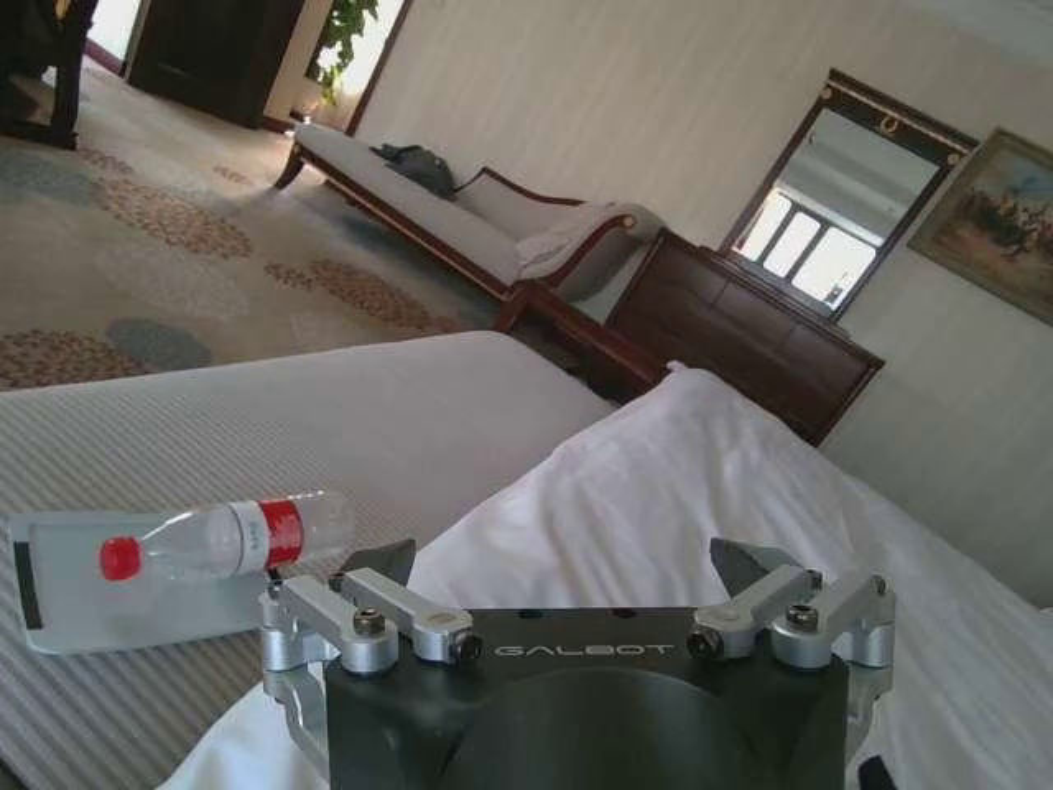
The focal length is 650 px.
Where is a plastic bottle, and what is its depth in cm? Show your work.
Location: (214, 542)
Endpoints: (99, 558), (353, 522)
Span in pixels = sqrt((353 - 99)^2 + (558 - 522)^2) = 257 px
True span: about 21.0 cm
Depth = focal length * true span / span in pixels = 650 * 21.0 / 257 = 53.1 cm
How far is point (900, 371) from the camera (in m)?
3.18
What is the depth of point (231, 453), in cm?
71.0
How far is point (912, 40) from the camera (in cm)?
297.0
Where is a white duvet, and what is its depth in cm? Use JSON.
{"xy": [609, 525], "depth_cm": 63.4}
